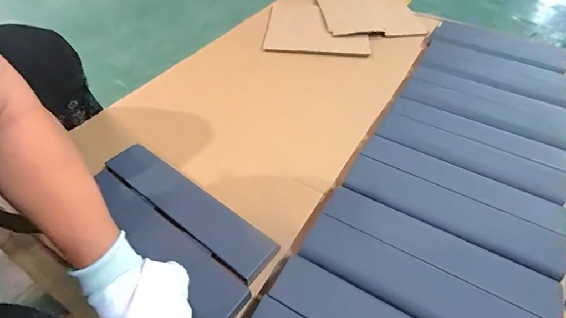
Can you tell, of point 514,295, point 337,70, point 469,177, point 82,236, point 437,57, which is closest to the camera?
point 82,236

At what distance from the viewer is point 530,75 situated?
0.786 m

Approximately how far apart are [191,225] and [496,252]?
443 mm

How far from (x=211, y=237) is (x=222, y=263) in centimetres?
4.3

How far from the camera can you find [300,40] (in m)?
0.998

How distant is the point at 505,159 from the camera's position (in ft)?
1.946

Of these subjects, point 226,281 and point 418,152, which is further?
point 418,152

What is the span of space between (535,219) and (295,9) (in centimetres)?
87.4

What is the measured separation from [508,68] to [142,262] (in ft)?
2.919

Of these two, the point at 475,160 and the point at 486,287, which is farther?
the point at 475,160

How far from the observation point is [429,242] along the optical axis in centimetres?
48.0

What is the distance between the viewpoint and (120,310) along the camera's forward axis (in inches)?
13.25

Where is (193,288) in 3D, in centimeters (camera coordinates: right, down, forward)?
(-11.6, 16.7, 42.7)

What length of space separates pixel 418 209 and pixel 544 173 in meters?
0.247

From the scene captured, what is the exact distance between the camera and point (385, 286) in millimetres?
438

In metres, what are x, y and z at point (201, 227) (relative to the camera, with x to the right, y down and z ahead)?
(-0.120, 0.101, 0.486)

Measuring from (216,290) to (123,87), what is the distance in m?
0.769

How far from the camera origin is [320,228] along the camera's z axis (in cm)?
49.6

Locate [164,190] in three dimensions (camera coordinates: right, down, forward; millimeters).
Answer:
(-190, 50, 531)

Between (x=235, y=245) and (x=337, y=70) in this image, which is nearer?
(x=235, y=245)

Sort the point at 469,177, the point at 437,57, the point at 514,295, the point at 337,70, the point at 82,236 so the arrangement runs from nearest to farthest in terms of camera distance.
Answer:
1. the point at 82,236
2. the point at 514,295
3. the point at 469,177
4. the point at 437,57
5. the point at 337,70

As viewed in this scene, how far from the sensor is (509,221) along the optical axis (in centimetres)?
50.7

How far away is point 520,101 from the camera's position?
2.311 ft
